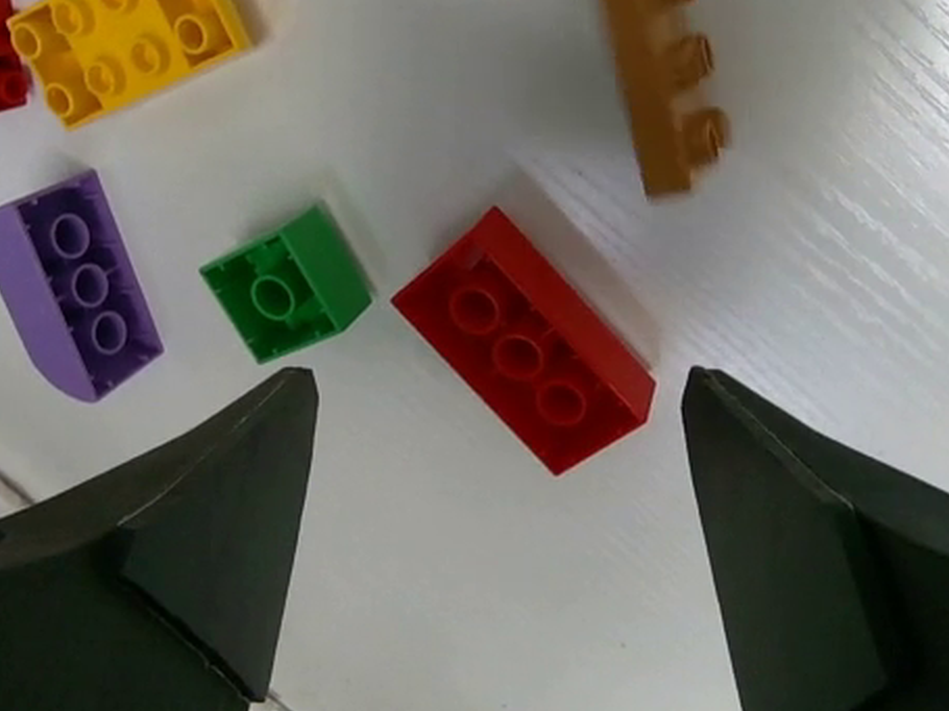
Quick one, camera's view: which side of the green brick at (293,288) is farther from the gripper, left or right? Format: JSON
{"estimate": "left"}
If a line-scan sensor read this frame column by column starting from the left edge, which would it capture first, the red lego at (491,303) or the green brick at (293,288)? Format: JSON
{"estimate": "the green brick"}
